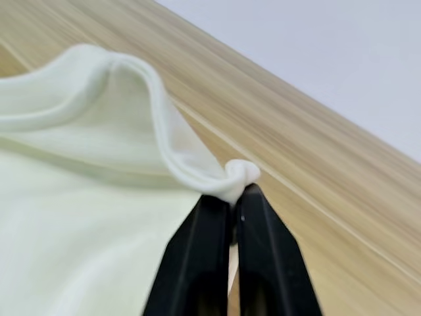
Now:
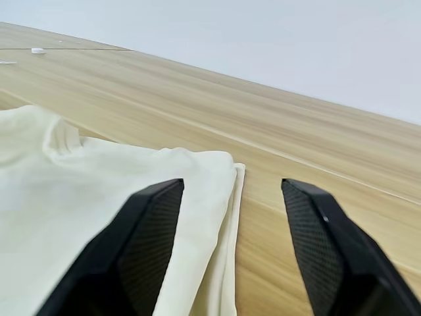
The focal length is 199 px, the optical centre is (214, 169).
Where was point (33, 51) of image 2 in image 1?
out of view
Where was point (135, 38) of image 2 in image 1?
out of view
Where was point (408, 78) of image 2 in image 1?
out of view
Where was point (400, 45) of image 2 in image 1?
out of view
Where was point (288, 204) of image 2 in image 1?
on the gripper
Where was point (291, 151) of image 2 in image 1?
[284, 182]
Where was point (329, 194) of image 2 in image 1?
on the gripper
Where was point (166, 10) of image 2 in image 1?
out of view
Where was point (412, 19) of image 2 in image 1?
out of view
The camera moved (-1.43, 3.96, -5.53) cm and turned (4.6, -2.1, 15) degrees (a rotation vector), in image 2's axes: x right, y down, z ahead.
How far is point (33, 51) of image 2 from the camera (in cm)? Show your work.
In image 1: out of view, so can't triangulate
Depth by eye ≈ 53.0 cm
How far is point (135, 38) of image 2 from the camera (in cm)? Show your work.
In image 1: out of view, so can't triangulate
Depth by eye ≈ 64.1 cm
